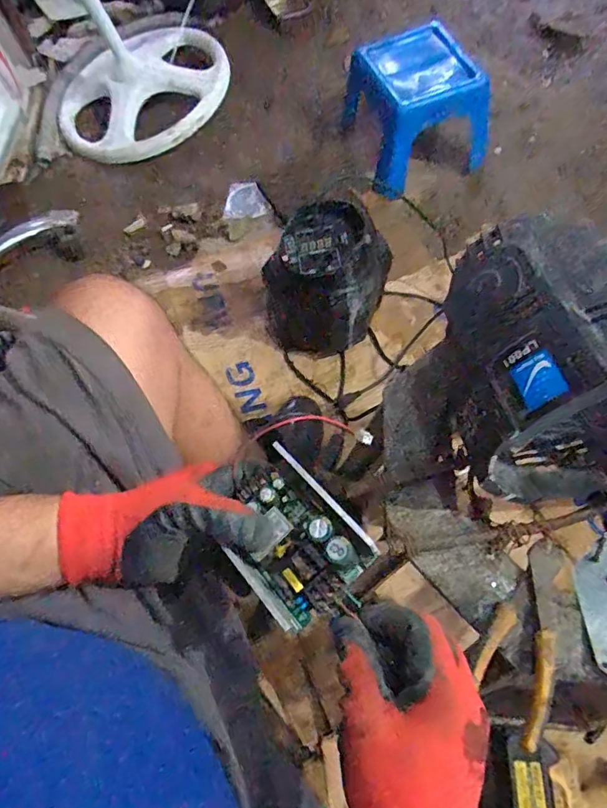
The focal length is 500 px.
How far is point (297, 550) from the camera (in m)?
0.332
